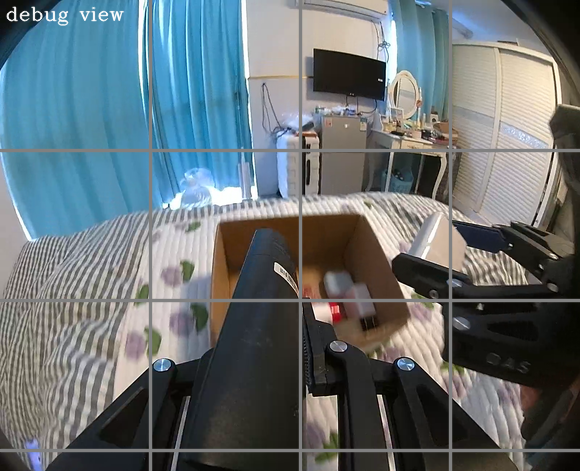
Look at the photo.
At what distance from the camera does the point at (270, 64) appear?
4.7ft
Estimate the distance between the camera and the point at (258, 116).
5.6ft
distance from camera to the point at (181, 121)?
5.4ft
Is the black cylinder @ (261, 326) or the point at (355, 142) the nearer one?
the black cylinder @ (261, 326)
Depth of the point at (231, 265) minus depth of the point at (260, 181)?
-5.8ft
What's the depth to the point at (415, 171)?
6.7ft
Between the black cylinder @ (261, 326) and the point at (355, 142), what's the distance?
6.1ft
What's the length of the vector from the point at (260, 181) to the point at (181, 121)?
3.3ft
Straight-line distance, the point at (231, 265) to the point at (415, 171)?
8.1ft
